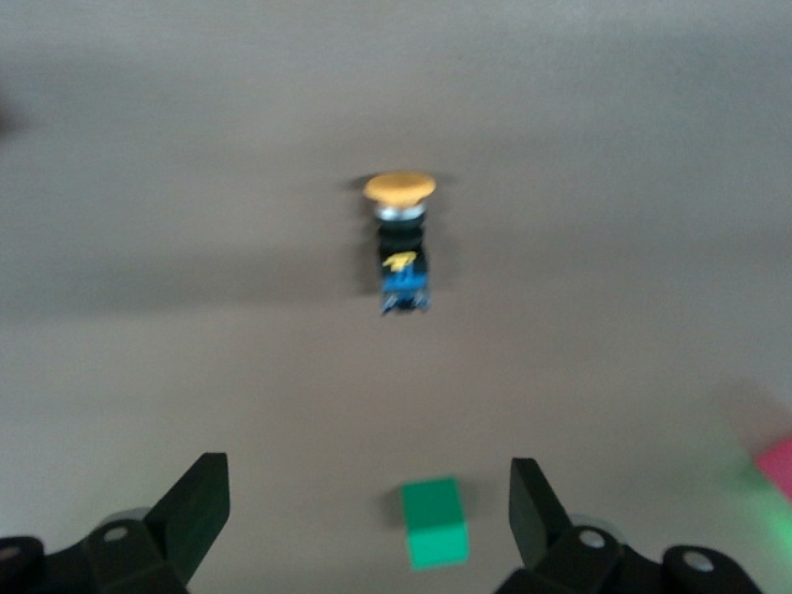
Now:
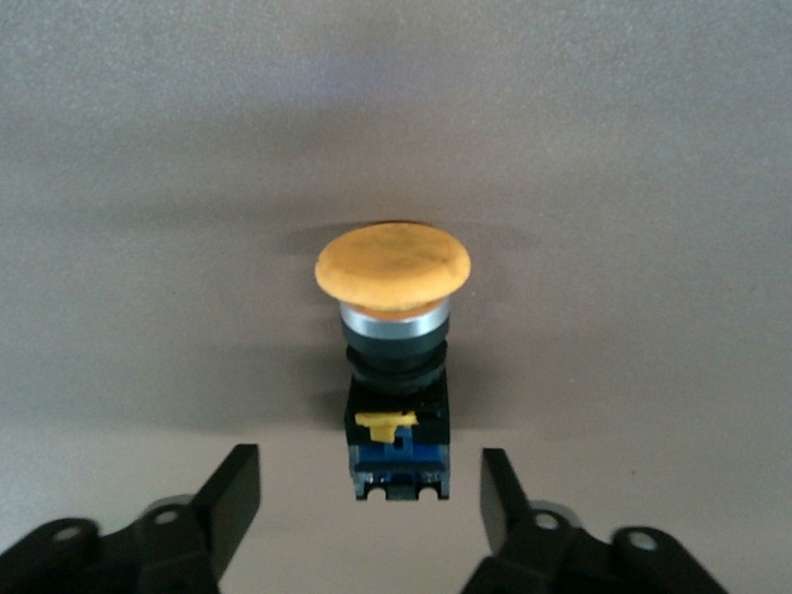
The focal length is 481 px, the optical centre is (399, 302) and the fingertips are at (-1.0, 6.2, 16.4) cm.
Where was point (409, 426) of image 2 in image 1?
[411, 261]
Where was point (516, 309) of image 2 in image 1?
[452, 216]
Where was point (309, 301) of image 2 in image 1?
[353, 216]
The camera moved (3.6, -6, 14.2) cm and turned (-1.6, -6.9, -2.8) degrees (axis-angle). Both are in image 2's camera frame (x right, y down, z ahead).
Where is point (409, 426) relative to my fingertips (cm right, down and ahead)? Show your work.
Same point in image 1: (411, 261)
Lens distortion: small
With the camera's turn undone = (411, 261) rotated by (1.6, 6.9, 2.8) degrees = (472, 249)
Parallax in y = 249 - 426 = -177 px
Pixels from centre = 249 - 302 = -53 px
Depth = (focal length × move down - pixels from centre × move ahead) / parallax = (481 × (-6) - (-53) × 14.2) / (-177) = (-2886 - (-752.6)) / (-177) = -2133.4 / (-177) = 12.1 cm
Right of the camera = (x - centre x) × depth / focal length = (409 - 399) × 12.1 / 481 = 0.3 cm
Down from the camera = (y - centre y) × depth / focal length = (426 - 302) × 12.1 / 481 = 3.1 cm
From the fingertips = (right, down, depth) - fingertips = (0.3, 3.1, 12.1) - (-1.0, 6.2, 16.4) = (1.3, -3.1, -4.3) cm
Would the fingertips close on that exact spot? no
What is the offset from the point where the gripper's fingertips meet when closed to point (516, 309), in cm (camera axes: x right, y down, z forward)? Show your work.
Same point in image 1: (452, 216)
Lens distortion: small
With the camera's turn undone = (452, 216) rotated by (1.6, 6.9, 2.8) degrees = (517, 204)
Parallax in y = 204 - 309 = -105 px
Pixels from centre = 204 - 302 = -98 px
Depth = (focal length × move down - pixels from centre × move ahead) / parallax = (481 × (-6) - (-98) × 14.2) / (-105) = (-2886 - (-1391.6)) / (-105) = -1494.4 / (-105) = 14.2 cm
Right of the camera = (x - centre x) × depth / focal length = (516 - 399) × 14.2 / 481 = 3.5 cm
Down from the camera = (y - centre y) × depth / focal length = (309 - 302) × 14.2 / 481 = 0.2 cm
From the fingertips = (right, down, depth) - fingertips = (3.5, 0.2, 14.2) - (-1.0, 6.2, 16.4) = (4.5, -6.0, -2.2) cm
Would the fingertips close on that exact spot? no
